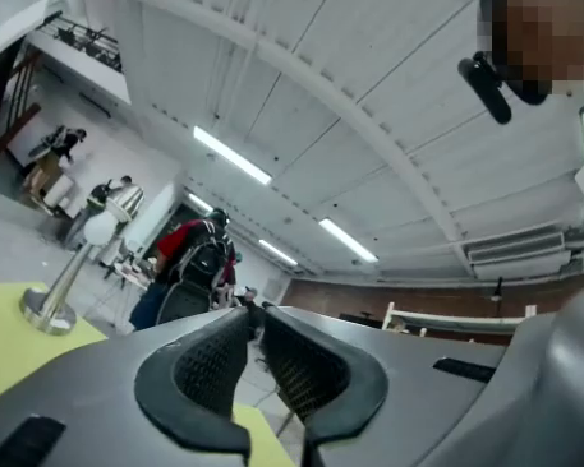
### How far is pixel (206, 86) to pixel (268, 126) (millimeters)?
965 millimeters.

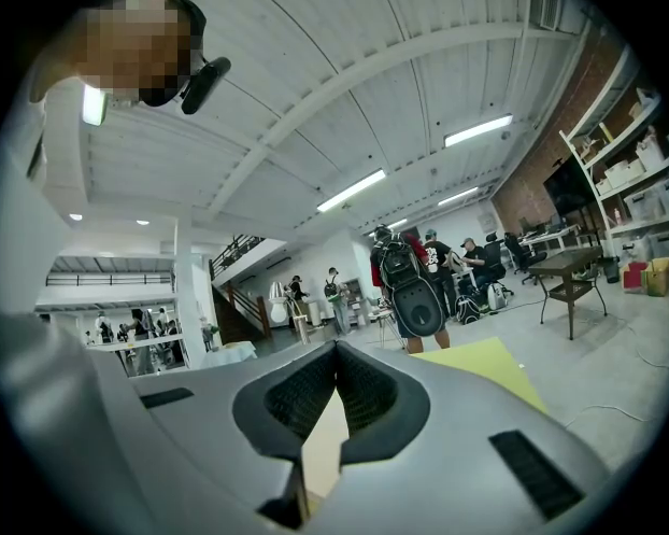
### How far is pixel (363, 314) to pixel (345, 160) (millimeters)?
3432 millimeters.

